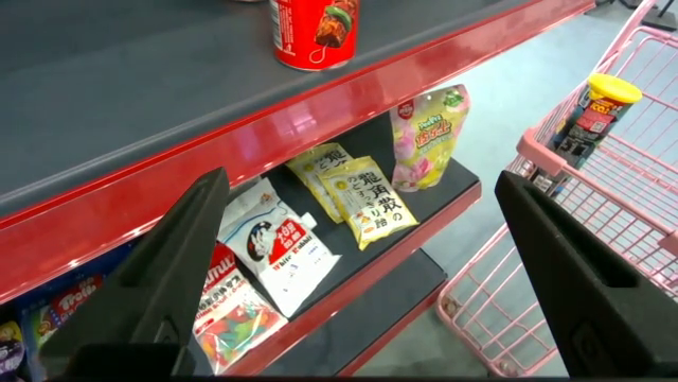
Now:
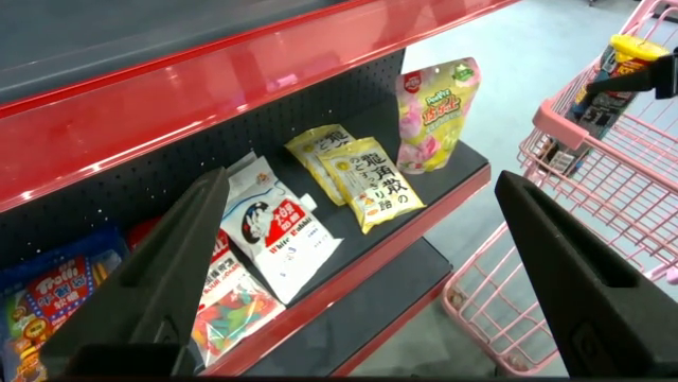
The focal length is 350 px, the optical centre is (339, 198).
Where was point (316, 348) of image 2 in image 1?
[316, 355]
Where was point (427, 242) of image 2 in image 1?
[424, 253]
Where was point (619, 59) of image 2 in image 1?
[592, 97]
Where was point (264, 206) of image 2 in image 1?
[267, 225]
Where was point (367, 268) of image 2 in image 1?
[363, 283]
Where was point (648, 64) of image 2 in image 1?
[617, 103]
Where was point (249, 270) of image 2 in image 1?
[254, 285]
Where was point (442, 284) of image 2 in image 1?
[437, 292]
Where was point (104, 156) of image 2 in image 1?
[146, 220]
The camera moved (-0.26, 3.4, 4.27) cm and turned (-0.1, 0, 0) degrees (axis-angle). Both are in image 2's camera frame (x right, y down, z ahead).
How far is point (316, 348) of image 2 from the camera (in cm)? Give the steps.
Same point in image 1: (316, 355)
Lens distortion: small
Corrected for the turn = (316, 355) rotated by (0.1, 0, 0) degrees = (316, 354)
Shift in y = 354 - 348 = 6 px, too small to triangulate
Estimated depth ≈ 87.3 cm
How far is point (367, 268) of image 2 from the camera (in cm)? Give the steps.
Same point in image 1: (363, 283)
Lens distortion: small
Corrected for the turn = (363, 283) rotated by (0.1, 0, 0) degrees = (363, 282)
Shift in y = 282 - 268 = 14 px
Pixels from centre = 282 - 198 = 84 px
Depth = (focal length · move down - pixels from centre · move ahead) / shift = (350 · 3.4 - 84 · 4.27) / 14 = (1190 - 358.68) / 14 = 831.32 / 14 = 59.4 cm
